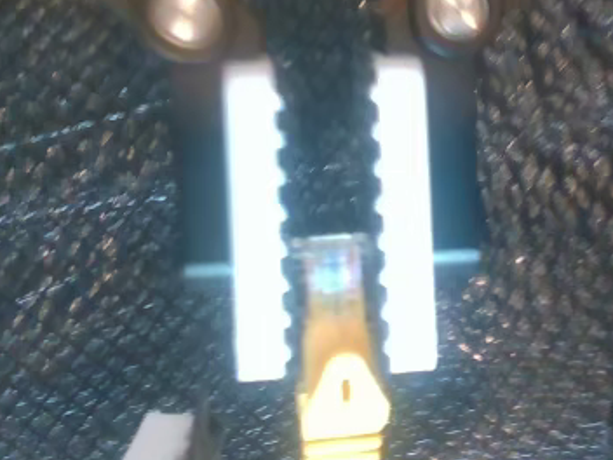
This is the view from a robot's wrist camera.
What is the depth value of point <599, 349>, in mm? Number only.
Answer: 445
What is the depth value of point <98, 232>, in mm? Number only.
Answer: 456
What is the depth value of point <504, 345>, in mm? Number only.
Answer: 446
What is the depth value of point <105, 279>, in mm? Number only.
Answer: 454
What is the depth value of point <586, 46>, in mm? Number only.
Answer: 461
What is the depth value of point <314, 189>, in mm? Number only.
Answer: 456
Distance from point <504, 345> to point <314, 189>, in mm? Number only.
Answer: 105
